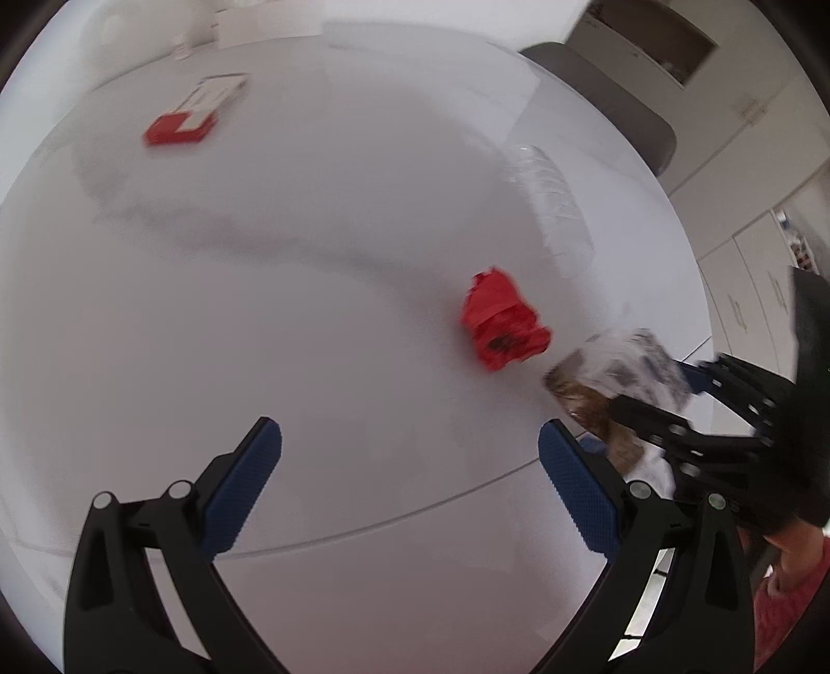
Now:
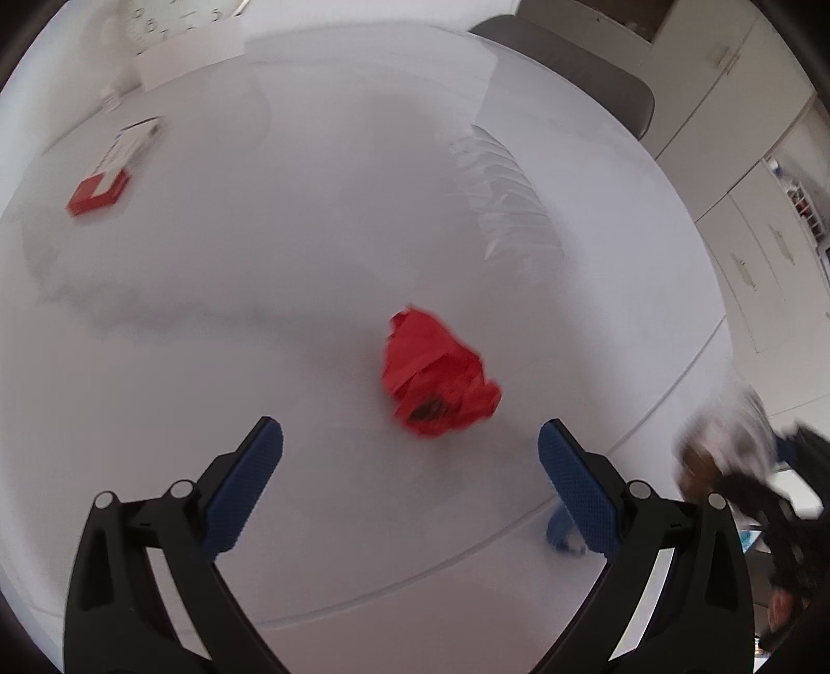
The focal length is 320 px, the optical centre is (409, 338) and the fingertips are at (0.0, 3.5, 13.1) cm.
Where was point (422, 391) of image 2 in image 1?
[498, 328]
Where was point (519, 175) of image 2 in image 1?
[565, 190]
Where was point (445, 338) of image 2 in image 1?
[514, 295]
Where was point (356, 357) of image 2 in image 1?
[437, 303]
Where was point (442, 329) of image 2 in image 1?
[513, 288]
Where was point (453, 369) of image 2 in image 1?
[520, 315]
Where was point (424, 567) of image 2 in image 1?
[478, 480]
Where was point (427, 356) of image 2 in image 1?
[503, 304]
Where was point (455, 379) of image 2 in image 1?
[520, 323]
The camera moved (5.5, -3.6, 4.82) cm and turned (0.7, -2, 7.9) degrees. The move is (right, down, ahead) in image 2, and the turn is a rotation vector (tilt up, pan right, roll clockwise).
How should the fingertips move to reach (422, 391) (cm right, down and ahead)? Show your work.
In image 1: (498, 328)
Lens distortion: small
Corrected for the turn = (498, 328) rotated by (-0.7, 2, -7.9) degrees = (508, 319)
Parallax in x = 508 - 422 = 86 px
Pixels from centre = 508 - 409 = 99 px
Depth = (focal length × move right - pixels from centre × move ahead) / parallax = (320 × 5.5 - 99 × 4.82) / 86 = (1760 - 477.18) / 86 = 1282.82 / 86 = 14.9 cm
Right of the camera = (x - centre x) × depth / focal length = (422 - 409) × 14.9 / 320 = 0.6 cm
Down from the camera = (y - centre y) × depth / focal length = (391 - 338) × 14.9 / 320 = 2.5 cm
From the fingertips = (right, down, depth) - fingertips = (0.6, 2.5, 14.9) - (0.0, 3.5, 13.1) = (0.6, -1.0, 1.8) cm
If I closed now, would that point be between the fingertips? no
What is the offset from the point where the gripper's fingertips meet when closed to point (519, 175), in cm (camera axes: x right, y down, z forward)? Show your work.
In image 1: (565, 190)
Lens distortion: too large to triangulate
Estimated depth ≈ 26.2 cm
Right of the camera ≈ 10.4 cm
Down from the camera ≈ -15.4 cm
From the fingertips = (right, down, depth) - fingertips = (10.4, -15.4, 26.2) - (0.0, 3.5, 13.1) = (10.4, -18.9, 13.1) cm
If I closed now, would that point be between the fingertips? no
